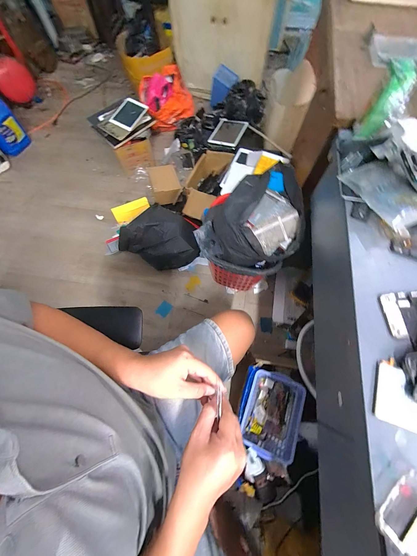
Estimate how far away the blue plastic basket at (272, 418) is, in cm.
73.2
